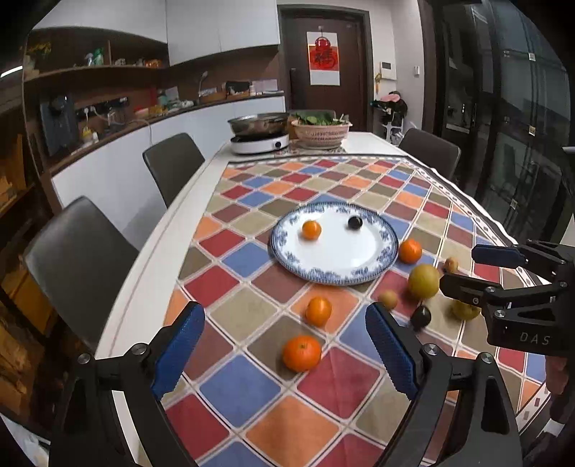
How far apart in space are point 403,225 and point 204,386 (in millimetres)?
432

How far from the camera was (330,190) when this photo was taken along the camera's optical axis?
1.746ft

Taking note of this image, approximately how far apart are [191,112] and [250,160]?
1419 mm

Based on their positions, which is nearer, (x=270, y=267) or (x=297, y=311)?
(x=297, y=311)

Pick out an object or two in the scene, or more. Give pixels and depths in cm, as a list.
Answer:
- checkered tablecloth [252,258]: 35.8 cm
- blue-rimmed plate [334,275]: 30.3 cm

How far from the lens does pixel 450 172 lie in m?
0.62

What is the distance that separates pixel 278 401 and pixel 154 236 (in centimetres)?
41.8

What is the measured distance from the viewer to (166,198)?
2.459 feet

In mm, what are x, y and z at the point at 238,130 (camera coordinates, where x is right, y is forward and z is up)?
(-191, 797, 459)

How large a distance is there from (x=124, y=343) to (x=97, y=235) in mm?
551

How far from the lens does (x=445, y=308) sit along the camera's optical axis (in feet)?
0.80

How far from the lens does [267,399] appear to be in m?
0.19

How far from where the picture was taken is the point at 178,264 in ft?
1.18

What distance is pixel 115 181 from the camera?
31.76 inches

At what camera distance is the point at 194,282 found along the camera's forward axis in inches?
12.72

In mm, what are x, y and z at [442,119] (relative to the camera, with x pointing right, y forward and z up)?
(1428, 1380, 1132)

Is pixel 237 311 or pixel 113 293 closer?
pixel 237 311

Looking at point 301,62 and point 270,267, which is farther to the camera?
point 301,62
